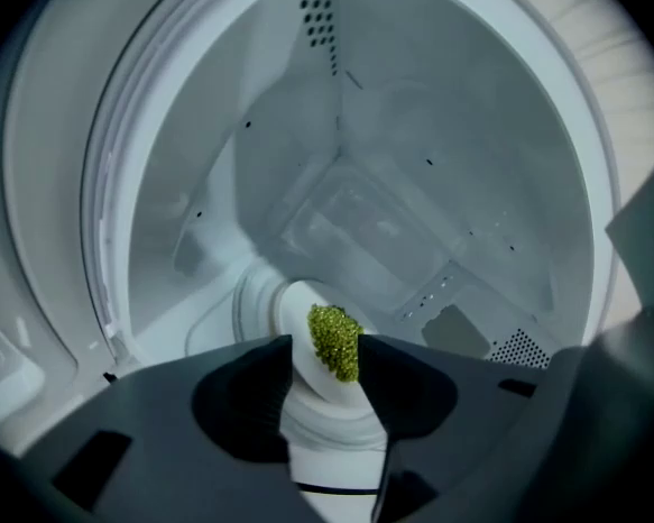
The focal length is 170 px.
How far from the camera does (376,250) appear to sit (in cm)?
28.2

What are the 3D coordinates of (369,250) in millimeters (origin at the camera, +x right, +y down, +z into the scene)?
(72, -18, 282)

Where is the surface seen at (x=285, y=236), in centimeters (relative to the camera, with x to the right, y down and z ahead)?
(-6.5, -4.0, 25.9)

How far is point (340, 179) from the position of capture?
0.229 m

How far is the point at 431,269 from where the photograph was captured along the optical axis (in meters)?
0.297

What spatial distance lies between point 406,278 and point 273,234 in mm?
250

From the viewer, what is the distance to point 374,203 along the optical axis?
249 mm

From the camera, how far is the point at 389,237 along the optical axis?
0.893 ft

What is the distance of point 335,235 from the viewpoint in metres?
0.270

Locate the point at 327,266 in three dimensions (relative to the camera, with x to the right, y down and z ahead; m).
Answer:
(0.000, 0.009, 0.291)

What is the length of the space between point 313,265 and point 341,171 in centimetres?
15.5

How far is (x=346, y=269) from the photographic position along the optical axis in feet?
0.969

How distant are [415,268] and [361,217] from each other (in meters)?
0.144

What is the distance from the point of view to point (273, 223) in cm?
20.3

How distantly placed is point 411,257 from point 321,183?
200 millimetres

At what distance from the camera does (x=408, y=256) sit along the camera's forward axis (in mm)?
286

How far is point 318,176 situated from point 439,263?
0.877 feet

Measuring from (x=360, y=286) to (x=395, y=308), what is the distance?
97 millimetres
